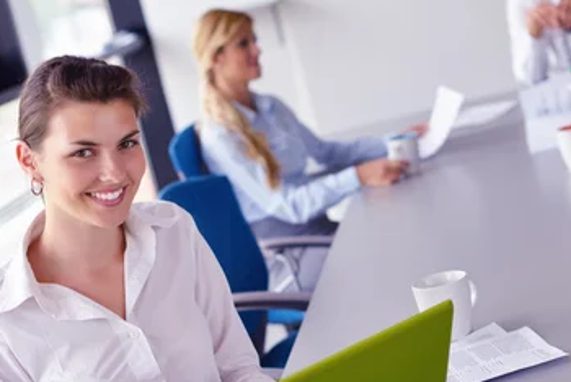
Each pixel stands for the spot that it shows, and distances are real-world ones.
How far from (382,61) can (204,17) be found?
2118 mm

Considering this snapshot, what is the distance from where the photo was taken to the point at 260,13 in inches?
219

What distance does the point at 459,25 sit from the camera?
5.51m

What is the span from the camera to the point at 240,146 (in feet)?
11.3

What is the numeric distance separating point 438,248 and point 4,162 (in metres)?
2.20

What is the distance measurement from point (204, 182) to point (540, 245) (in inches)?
37.4

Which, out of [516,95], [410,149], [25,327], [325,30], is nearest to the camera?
[25,327]

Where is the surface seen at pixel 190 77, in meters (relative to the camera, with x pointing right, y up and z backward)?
(-0.45, 0.53, -5.67)

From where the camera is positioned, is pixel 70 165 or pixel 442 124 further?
pixel 442 124

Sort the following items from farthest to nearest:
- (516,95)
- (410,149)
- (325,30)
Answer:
(325,30) > (516,95) > (410,149)

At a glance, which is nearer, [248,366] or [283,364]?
[248,366]

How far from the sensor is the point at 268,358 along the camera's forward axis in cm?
295

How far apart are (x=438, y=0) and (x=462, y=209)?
2.89m

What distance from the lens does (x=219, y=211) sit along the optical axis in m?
2.98

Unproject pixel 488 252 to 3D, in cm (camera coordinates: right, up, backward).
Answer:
(41, -12, -239)

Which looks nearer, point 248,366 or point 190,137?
point 248,366

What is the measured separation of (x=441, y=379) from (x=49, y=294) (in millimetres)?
657

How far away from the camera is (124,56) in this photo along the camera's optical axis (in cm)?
555

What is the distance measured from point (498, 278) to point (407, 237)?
0.48 m

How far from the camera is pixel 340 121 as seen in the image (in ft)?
18.5

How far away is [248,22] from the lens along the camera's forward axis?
141 inches

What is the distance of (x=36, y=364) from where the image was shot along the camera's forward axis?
1.82 metres

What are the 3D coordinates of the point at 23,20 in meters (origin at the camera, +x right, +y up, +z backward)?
(-1.06, 0.69, -4.92)
